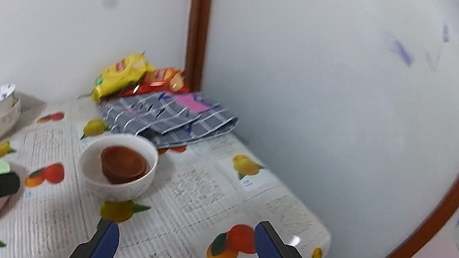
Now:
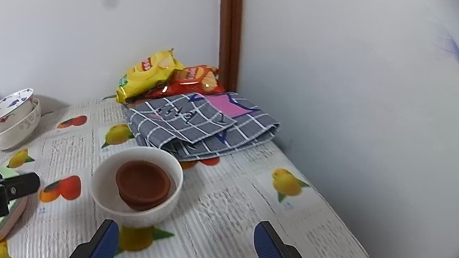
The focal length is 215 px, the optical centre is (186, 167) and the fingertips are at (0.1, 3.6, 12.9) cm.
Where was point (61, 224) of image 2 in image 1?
[47, 205]
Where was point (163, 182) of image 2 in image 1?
[140, 163]
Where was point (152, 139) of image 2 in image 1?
[129, 128]
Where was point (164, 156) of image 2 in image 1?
[141, 142]
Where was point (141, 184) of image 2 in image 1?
[122, 164]
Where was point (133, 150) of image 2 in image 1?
[113, 136]
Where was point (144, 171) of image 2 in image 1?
[124, 153]
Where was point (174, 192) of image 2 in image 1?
[149, 171]
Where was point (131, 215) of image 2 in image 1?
[113, 188]
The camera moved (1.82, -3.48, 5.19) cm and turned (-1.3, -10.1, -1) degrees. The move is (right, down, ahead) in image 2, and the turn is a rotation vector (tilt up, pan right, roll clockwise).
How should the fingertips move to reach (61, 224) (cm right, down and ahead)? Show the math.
Same point in image 1: (47, 205)
Lens distortion: too large to triangulate
Estimated depth ≈ 27.5 cm
Right of the camera ≈ -18.9 cm
Down from the camera ≈ 8.5 cm
Offset = (right, down, depth) - fingertips = (-18.9, 8.5, 27.5) - (0.1, 3.6, 12.9) = (-19.0, 4.9, 14.6) cm
Between the fingers? no
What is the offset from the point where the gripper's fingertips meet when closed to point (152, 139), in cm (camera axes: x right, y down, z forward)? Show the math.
Same point in image 1: (129, 128)
Lens distortion: too large to triangulate
Estimated depth ≈ 33.0 cm
Right of the camera = (x - centre x) * depth / focal length = (152 - 186) * 33.0 / 215 = -5.2 cm
Down from the camera = (y - centre y) * depth / focal length = (139 - 167) * 33.0 / 215 = -4.3 cm
Offset = (right, down, depth) - fingertips = (-5.2, -4.3, 33.0) - (0.1, 3.6, 12.9) = (-5.3, -7.9, 20.1) cm
Between the fingers? no
